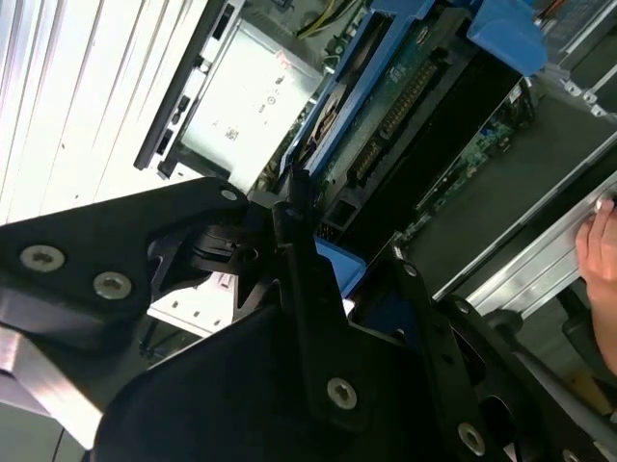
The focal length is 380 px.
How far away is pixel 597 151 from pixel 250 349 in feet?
1.250

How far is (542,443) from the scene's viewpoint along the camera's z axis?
82 millimetres

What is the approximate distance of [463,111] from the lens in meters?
0.105

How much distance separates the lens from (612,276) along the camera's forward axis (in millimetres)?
534

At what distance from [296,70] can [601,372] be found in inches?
35.26

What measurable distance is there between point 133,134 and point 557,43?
482mm

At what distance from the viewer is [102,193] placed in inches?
21.86

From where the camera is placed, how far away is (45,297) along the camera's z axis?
6.0cm

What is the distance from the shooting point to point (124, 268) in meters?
0.072

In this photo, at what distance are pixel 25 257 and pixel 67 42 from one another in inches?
19.79

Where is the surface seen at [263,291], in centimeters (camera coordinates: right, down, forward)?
(-1.1, 1.6, 9.9)

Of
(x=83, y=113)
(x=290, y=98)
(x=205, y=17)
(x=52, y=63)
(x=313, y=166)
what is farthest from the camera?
(x=83, y=113)

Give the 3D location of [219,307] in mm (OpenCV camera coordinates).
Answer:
(-153, 138, 671)

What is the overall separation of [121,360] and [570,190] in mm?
396

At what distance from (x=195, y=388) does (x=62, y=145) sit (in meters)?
0.570

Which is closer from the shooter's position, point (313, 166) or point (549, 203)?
point (313, 166)

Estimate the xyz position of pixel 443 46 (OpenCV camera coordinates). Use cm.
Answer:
(3.6, -4.8, 10.0)

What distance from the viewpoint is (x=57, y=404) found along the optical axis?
0.064m

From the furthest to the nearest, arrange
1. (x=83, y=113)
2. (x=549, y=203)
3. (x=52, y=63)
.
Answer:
(x=83, y=113) → (x=52, y=63) → (x=549, y=203)

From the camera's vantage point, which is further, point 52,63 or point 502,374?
point 52,63

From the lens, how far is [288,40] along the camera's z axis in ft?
1.134

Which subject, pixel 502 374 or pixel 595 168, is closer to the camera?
pixel 502 374

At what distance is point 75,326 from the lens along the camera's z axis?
0.062m
